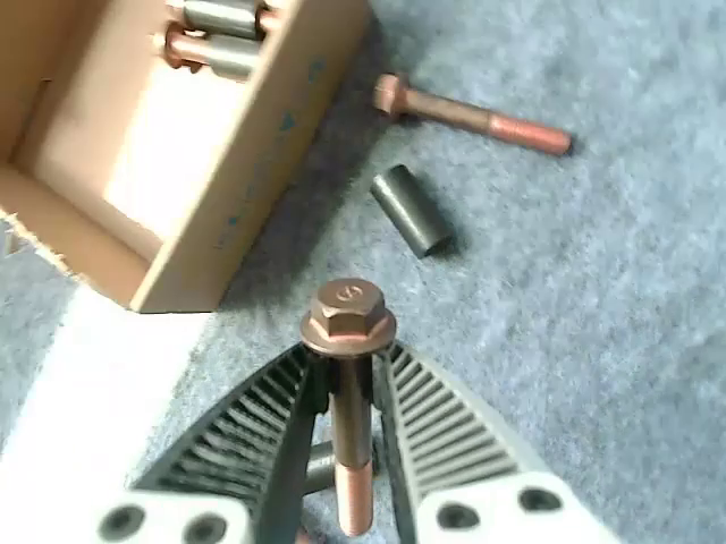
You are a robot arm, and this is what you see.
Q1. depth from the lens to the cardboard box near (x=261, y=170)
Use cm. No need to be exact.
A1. Approximately 21 cm.

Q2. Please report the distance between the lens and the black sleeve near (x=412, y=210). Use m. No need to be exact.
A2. Approximately 0.20 m.

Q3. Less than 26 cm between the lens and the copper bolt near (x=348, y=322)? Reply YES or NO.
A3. YES.

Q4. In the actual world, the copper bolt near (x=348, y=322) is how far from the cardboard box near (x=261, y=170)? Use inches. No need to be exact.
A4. Approximately 5 in.

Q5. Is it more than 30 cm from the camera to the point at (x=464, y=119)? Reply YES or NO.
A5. NO.

